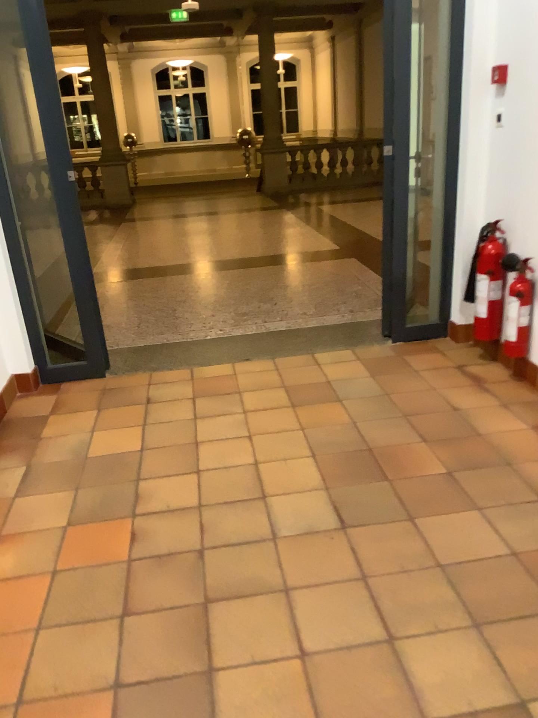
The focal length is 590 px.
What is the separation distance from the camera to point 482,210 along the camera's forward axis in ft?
10.9

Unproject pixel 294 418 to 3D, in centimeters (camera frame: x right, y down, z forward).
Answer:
(13, 33, 290)

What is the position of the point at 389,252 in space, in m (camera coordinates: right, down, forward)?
(0.83, -0.67, 4.03)

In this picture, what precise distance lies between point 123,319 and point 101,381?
1.16m

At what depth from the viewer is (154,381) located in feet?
11.3

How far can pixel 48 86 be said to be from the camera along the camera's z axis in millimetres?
3035

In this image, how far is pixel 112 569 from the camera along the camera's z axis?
199cm

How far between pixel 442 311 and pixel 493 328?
43 centimetres

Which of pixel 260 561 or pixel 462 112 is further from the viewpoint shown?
pixel 462 112

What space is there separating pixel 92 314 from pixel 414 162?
7.95 feet

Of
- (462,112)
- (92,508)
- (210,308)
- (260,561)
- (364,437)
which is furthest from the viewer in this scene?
(210,308)

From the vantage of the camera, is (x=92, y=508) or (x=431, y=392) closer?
(x=92, y=508)

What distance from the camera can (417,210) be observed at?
3.90m

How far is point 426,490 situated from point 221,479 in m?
0.82

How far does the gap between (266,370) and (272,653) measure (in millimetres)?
1986

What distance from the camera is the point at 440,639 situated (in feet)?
5.38

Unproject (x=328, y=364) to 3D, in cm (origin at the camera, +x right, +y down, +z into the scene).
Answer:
(35, 8, 350)

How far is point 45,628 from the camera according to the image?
176cm

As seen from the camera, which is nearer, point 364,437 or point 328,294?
point 364,437

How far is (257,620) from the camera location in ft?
5.72

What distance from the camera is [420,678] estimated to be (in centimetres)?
152

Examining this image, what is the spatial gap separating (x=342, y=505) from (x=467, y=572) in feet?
1.71

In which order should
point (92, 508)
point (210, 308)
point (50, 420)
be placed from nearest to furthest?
point (92, 508) → point (50, 420) → point (210, 308)
